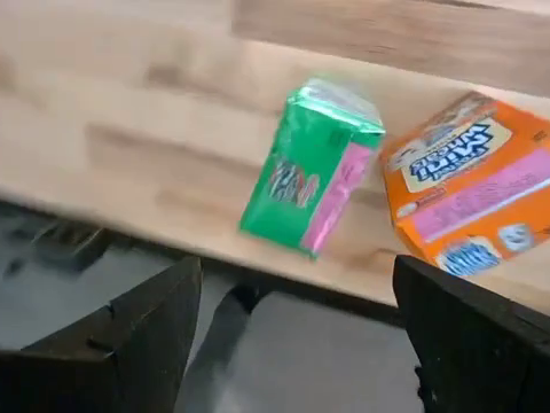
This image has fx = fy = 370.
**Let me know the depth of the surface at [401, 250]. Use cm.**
About 30.1 cm.

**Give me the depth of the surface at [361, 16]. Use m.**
Maybe 0.243 m.

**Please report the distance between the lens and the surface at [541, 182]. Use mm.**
About 142 mm.

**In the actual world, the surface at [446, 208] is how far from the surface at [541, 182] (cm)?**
They're about 3.4 cm apart.

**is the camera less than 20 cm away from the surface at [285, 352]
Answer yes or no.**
No

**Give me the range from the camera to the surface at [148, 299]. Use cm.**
Around 7.4 cm.

